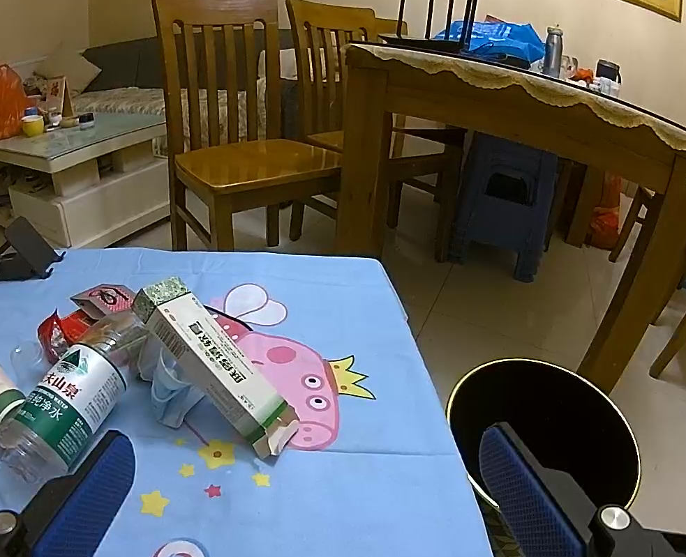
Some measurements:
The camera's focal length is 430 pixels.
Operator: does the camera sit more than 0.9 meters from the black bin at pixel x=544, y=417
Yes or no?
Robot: No
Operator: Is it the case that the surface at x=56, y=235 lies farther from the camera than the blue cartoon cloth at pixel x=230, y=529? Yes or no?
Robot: Yes
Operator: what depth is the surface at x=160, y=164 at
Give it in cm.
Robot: Approximately 162.1 centimeters
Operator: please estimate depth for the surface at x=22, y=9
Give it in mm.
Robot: Approximately 2231 millimeters
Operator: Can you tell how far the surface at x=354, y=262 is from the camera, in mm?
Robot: Approximately 608 millimeters
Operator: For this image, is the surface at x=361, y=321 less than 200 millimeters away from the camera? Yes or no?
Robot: No
